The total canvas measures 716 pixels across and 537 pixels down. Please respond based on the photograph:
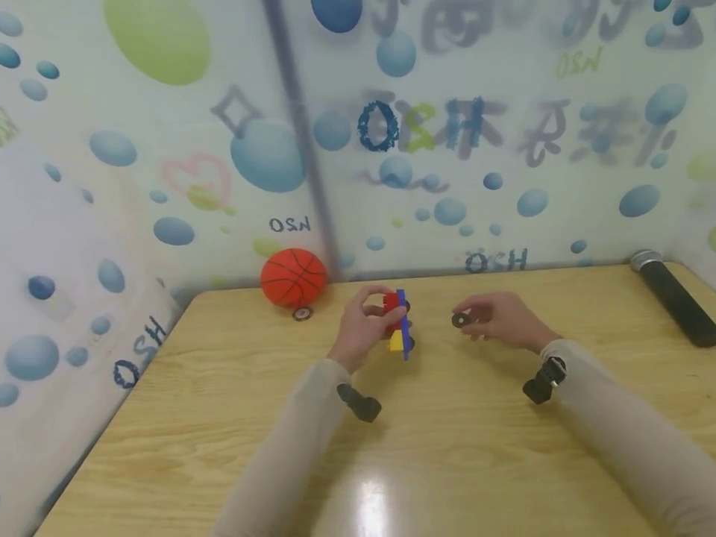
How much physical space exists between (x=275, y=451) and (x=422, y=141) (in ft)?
1.71

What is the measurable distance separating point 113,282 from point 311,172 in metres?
0.36

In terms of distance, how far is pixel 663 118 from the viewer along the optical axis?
51.4 centimetres

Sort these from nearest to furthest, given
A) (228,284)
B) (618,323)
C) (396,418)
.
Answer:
1. (396,418)
2. (618,323)
3. (228,284)

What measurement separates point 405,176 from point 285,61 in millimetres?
256

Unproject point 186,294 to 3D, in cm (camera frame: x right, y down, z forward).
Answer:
(-35.4, 6.0, 76.8)

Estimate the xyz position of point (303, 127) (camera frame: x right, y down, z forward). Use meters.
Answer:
(-0.083, -0.239, 0.549)

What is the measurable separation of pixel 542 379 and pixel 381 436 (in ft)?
0.73

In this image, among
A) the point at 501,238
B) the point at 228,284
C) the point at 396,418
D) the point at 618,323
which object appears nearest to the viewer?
the point at 396,418

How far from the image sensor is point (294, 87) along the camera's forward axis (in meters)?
0.51

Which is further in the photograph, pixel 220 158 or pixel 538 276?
pixel 538 276

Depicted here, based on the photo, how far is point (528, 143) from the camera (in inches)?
21.90

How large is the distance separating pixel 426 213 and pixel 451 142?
0.486ft

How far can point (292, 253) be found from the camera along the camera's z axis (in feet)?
2.16

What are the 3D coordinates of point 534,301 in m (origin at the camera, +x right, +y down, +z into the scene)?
(0.323, 0.068, 0.625)

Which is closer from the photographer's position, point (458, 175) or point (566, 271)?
point (458, 175)

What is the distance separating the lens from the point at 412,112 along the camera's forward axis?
1.805 feet

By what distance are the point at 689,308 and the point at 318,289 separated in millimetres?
625

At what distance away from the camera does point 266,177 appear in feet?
2.02

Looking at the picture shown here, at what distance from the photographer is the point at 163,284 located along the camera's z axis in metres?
0.73

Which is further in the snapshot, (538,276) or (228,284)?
(228,284)

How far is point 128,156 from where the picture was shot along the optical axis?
23.55 inches

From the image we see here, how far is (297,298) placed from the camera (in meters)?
0.64
